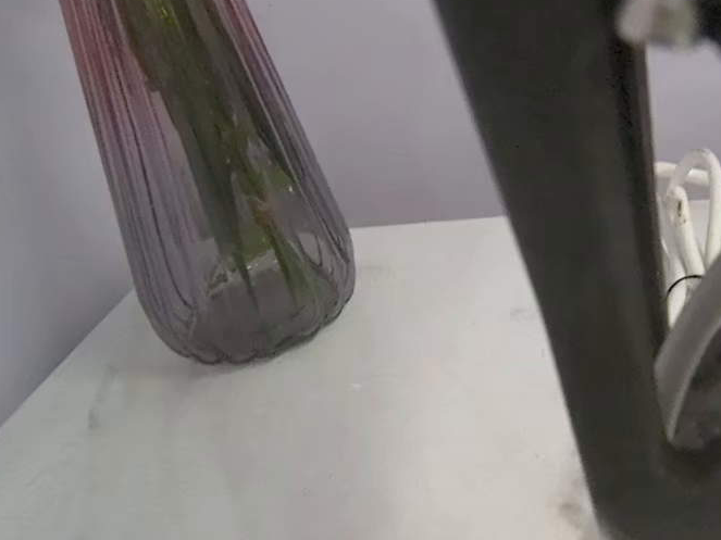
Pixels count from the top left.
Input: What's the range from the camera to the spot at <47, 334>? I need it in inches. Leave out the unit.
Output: 17.1
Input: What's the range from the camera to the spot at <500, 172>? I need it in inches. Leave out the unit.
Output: 2.5
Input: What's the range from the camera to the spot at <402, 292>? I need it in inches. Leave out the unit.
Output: 15.4
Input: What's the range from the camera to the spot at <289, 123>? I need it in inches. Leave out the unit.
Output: 14.1
